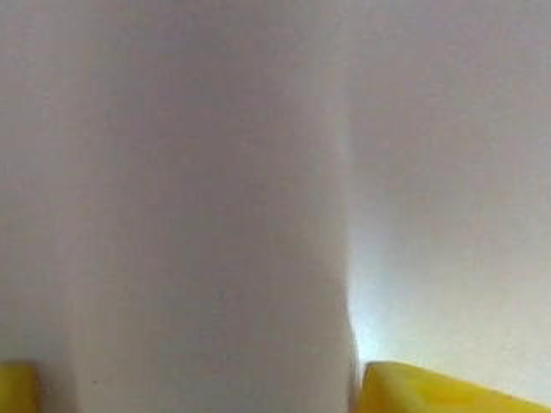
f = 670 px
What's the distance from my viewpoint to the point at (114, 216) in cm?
8.0 cm
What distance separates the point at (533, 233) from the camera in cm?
9.9 cm
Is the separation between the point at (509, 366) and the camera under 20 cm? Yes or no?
yes
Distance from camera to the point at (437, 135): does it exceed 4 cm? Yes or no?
yes
